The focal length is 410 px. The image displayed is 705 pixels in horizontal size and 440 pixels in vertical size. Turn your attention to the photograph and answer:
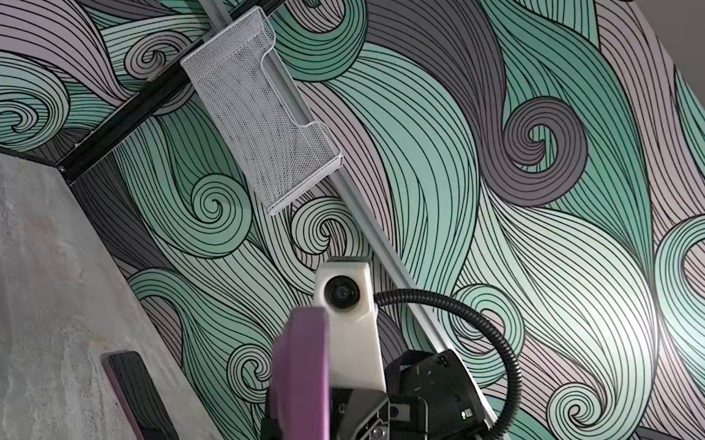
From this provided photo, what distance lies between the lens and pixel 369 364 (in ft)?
0.794

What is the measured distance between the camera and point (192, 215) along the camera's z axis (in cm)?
76.5

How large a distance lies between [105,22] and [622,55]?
0.796 meters

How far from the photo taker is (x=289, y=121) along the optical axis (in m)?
0.704

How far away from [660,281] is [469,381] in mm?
588

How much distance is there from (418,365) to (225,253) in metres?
0.534

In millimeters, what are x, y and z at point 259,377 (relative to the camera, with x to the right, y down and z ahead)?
(-180, 284, 742)

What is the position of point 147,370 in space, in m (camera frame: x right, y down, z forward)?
(-0.308, 0.211, 0.562)

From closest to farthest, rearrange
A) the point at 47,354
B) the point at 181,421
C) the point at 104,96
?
the point at 47,354, the point at 181,421, the point at 104,96

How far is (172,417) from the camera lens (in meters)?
0.564

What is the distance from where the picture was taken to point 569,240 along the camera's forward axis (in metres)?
0.744

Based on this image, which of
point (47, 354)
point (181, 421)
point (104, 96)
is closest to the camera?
point (47, 354)

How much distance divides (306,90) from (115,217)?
0.431 meters

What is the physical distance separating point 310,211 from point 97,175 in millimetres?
427

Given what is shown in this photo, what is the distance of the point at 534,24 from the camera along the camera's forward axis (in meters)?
0.767

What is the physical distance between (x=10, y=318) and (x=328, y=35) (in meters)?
0.639

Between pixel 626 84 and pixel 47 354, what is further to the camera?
pixel 626 84

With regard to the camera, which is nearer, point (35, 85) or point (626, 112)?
point (35, 85)

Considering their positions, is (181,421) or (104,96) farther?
(104,96)

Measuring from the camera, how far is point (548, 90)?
761mm

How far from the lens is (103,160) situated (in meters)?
0.774

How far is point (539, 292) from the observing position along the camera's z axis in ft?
2.429

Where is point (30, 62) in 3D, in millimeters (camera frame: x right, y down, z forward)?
(-452, -206, 560)
